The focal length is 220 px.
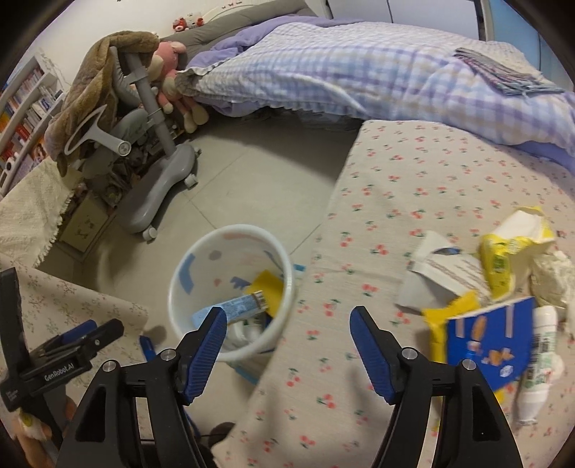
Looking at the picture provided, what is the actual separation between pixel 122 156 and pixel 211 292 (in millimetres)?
727

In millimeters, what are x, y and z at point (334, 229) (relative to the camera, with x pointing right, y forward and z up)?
(52, 255, 28)

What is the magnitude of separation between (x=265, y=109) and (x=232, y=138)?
25.0 centimetres

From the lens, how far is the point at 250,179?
2.778ft

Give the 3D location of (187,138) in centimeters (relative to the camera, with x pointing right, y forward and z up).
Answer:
(-74.4, 134.0, 83.7)

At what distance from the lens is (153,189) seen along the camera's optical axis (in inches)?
35.45

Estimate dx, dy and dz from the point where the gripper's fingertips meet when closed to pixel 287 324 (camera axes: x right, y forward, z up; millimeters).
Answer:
(-3, 95, -37)

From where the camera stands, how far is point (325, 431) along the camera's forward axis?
148 millimetres

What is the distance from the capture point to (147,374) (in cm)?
6.0

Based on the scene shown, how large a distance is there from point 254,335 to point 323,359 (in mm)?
219

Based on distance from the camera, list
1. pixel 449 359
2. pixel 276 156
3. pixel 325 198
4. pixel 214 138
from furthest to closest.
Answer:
pixel 214 138 → pixel 276 156 → pixel 325 198 → pixel 449 359

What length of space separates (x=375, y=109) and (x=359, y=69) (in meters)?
0.112

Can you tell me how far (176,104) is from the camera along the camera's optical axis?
3.487 feet

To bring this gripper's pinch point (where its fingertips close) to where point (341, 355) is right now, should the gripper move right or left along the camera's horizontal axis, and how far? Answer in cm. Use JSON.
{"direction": "right", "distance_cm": 4.6}

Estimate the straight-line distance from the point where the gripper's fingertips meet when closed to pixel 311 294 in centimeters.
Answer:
10.0

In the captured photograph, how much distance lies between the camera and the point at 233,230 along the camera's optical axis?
0.312m

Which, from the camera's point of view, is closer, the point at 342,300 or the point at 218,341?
the point at 218,341

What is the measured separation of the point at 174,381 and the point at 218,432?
1.725 ft

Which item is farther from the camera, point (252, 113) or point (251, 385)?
point (252, 113)

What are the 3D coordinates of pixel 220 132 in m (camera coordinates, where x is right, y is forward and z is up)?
(-0.430, 1.192, 0.755)

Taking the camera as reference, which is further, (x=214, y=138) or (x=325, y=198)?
(x=214, y=138)

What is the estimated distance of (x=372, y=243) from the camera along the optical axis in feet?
0.746

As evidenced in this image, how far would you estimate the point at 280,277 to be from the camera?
1.340 ft

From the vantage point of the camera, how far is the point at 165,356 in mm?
71

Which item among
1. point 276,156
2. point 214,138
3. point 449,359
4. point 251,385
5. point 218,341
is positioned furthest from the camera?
point 214,138

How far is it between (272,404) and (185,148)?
1233 millimetres

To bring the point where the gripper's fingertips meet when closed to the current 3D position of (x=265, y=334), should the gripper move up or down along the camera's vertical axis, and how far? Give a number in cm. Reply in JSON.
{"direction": "down", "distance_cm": 5.0}
